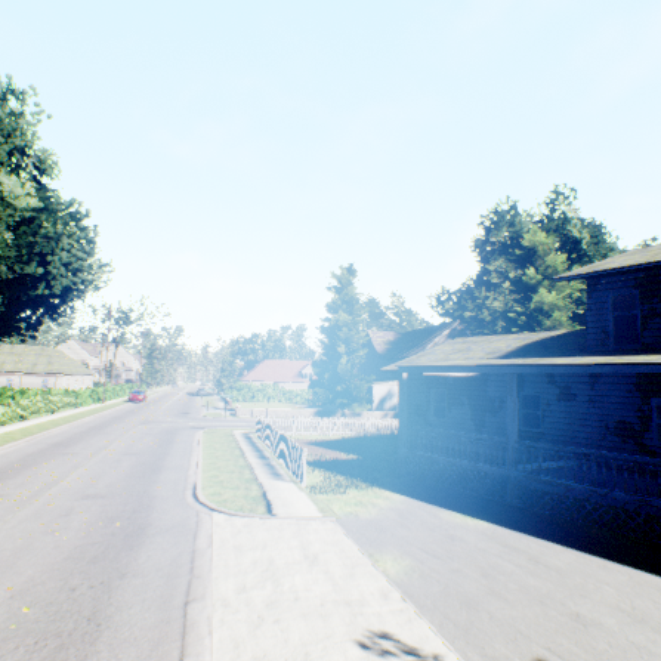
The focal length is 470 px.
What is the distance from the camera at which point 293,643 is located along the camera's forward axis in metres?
6.38

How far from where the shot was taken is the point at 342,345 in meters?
48.2

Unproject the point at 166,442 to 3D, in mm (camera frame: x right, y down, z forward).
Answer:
(-9034, 6195, 25422)

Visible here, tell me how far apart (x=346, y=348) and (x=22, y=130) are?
108ft

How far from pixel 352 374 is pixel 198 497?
38.0 meters

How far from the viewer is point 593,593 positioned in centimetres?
882

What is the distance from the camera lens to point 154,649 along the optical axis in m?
6.13

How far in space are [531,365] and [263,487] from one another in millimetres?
9355

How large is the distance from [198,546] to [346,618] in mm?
4125

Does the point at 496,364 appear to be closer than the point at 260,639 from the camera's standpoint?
No

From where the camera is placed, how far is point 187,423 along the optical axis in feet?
119

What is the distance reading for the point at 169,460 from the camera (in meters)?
20.1

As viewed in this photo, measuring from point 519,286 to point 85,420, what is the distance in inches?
1375

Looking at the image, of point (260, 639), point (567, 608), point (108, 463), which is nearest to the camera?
point (260, 639)

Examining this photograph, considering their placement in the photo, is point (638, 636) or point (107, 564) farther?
point (107, 564)

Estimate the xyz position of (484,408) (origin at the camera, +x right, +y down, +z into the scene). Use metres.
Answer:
(7.03, 3.66, 22.29)

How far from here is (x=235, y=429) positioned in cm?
3267

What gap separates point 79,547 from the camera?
31.2 feet

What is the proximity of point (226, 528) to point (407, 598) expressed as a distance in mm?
4890

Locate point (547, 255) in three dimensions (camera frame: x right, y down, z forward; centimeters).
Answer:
(1645, -568, 3703)

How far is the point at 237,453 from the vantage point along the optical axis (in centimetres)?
2229

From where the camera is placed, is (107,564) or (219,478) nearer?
(107,564)

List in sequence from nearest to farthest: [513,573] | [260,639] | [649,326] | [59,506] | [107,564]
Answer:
[260,639], [107,564], [513,573], [59,506], [649,326]
